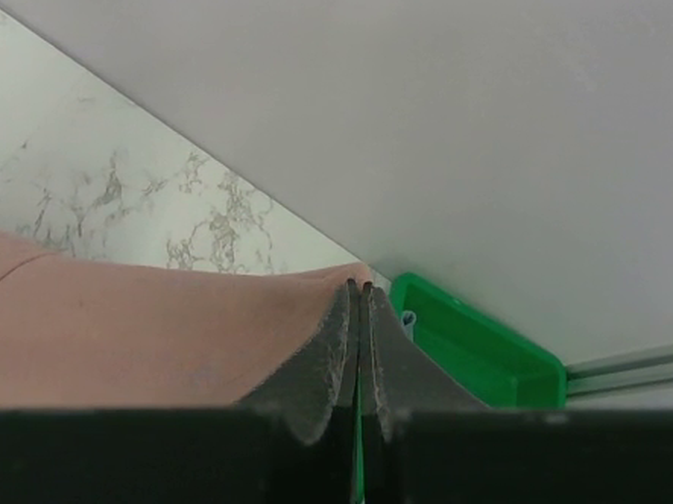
What's the distance from my viewpoint to the spot at x=204, y=198?
53.4 centimetres
Which is closest to the camera between the spot at x=309, y=49 and the spot at x=78, y=49?
the spot at x=309, y=49
Compute the depth of the spot at x=309, y=198 in camera coordinates.
55.9 centimetres
For the log: distance between the spot at x=588, y=90 and the spot at x=309, y=49?
19.4 centimetres
Tell me the distance from the viewpoint to the spot at x=588, y=90.
37.2 centimetres
How far is the spot at x=670, y=392 located from the spot at x=204, y=198?
47.9 centimetres
What's the distance to the spot at x=670, y=392 from the camera position?
56.3 centimetres
Tell me how far into the scene the spot at x=287, y=450 sits, measured from the camera.
4.2 centimetres
